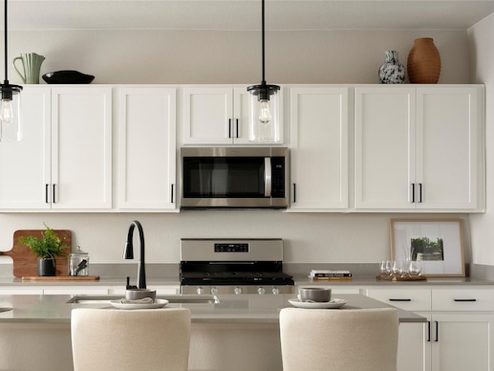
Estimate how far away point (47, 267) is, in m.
4.402
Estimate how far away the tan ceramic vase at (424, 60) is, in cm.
446.9
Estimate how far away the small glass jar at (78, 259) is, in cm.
446.5
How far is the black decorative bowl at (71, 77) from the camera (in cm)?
441.0
